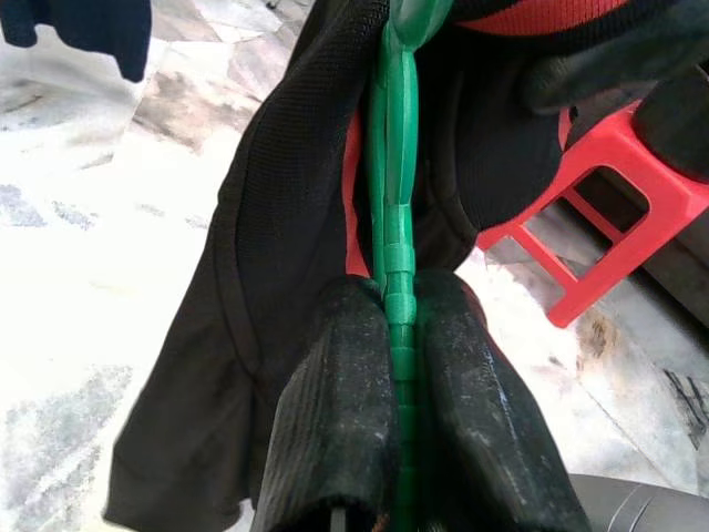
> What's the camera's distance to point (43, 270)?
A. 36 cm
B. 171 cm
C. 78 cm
C. 78 cm
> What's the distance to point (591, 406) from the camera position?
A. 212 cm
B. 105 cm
B. 105 cm
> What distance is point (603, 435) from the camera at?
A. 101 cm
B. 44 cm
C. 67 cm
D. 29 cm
A. 101 cm
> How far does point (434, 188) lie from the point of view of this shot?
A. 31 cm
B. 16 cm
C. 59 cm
B. 16 cm
